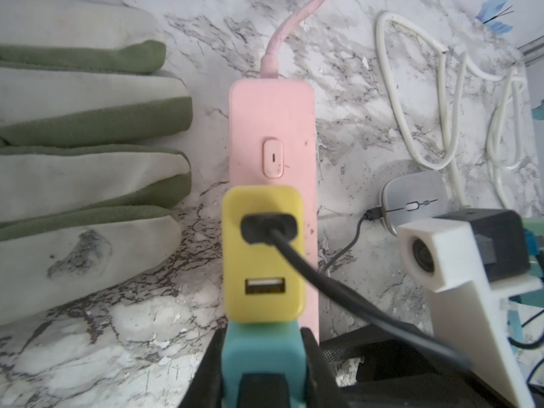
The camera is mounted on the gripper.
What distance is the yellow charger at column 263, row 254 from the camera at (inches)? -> 2.7 in
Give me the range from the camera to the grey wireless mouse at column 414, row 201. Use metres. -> 0.230 m
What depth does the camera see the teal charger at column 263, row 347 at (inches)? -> 2.6 in
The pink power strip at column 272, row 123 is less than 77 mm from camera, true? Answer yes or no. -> no
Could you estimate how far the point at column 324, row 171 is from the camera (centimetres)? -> 20.0 cm
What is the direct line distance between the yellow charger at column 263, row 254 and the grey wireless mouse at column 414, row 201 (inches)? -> 8.4 in
